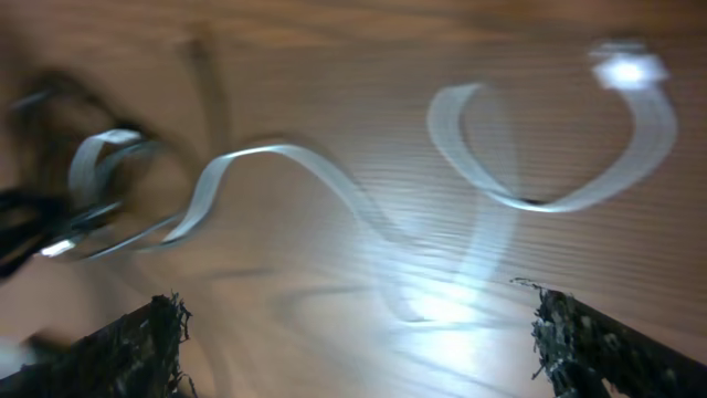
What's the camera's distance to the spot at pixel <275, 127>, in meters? That's 0.271 m.
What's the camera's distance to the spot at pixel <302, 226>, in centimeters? About 28.9 cm.
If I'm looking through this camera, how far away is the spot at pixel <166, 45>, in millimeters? Depth: 287 mm.
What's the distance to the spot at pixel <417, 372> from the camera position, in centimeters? Roughly 28.7 cm from the viewpoint.
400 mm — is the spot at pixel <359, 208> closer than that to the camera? yes
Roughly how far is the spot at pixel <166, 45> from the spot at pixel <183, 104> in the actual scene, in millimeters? roughly 47 mm
